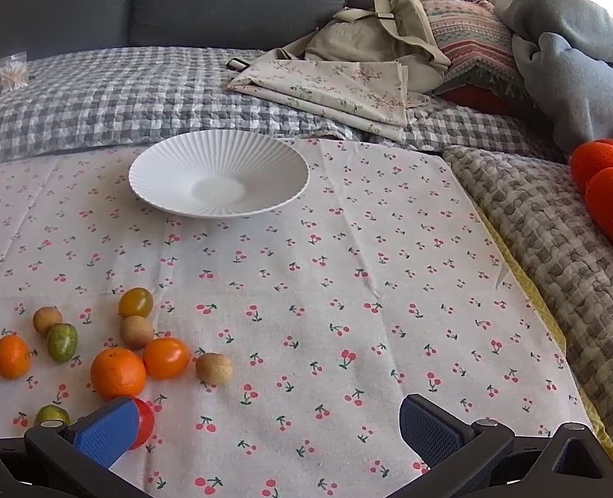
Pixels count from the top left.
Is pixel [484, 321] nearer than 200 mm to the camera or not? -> no
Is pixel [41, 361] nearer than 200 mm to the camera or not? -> no
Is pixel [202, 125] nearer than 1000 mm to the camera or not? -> yes
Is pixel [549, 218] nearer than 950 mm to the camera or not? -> yes
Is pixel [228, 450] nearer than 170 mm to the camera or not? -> no
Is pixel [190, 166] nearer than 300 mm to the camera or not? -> no
